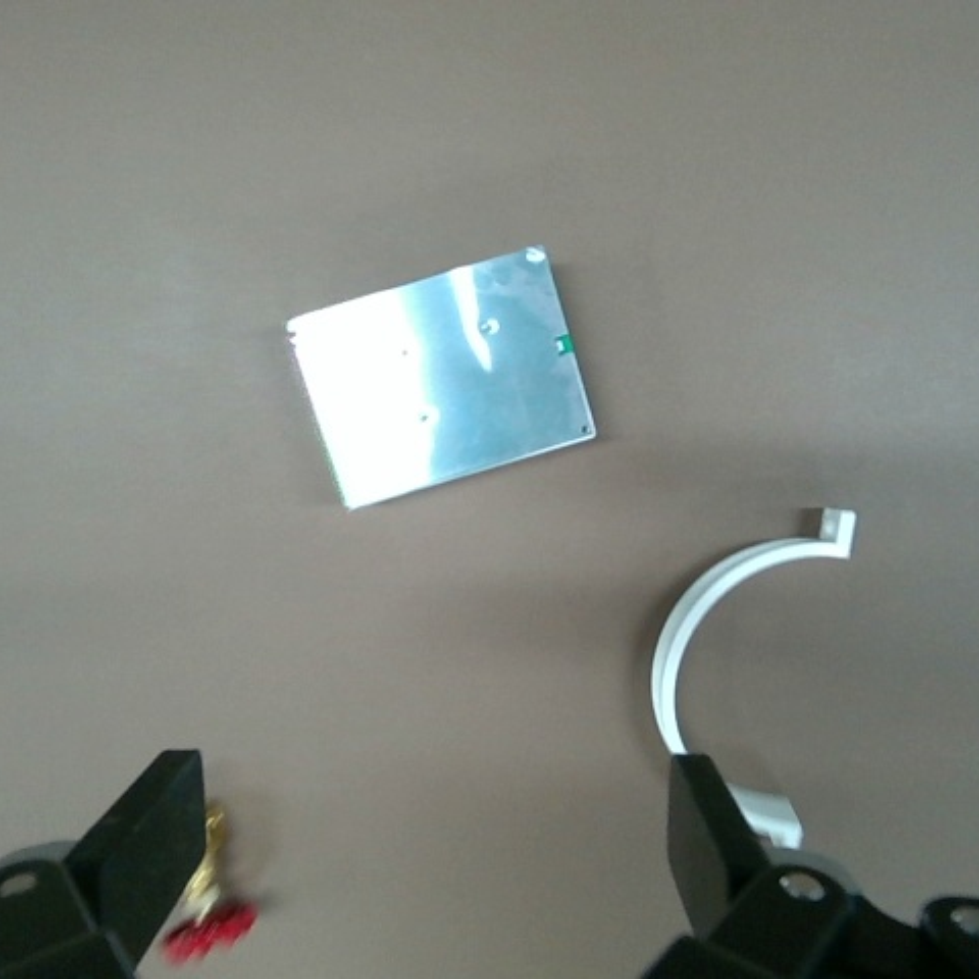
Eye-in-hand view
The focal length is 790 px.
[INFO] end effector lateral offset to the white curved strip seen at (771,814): right: 0.170 m
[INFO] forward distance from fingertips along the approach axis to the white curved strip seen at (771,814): 0.266 m
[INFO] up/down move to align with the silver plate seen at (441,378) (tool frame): up: 0.101 m
